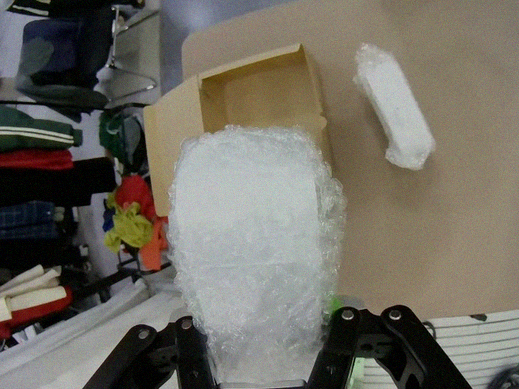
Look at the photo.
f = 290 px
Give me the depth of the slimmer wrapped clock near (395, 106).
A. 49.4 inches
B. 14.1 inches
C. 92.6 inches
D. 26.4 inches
B.
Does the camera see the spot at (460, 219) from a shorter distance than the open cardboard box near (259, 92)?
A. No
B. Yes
B.
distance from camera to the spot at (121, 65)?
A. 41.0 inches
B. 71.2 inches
B.
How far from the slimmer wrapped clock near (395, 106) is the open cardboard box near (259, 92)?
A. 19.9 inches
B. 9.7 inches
B.
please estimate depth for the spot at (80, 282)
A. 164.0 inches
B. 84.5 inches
B.
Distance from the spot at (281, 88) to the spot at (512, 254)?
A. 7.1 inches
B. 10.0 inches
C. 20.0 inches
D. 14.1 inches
C.
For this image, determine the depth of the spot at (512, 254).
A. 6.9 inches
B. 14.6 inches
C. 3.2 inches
B.
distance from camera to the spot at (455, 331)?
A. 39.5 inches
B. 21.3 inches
B.
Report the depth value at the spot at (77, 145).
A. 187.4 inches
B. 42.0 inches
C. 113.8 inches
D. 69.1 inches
B.
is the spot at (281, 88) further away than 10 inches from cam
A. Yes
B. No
A.
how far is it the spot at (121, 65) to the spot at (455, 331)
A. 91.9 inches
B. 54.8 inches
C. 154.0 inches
A.
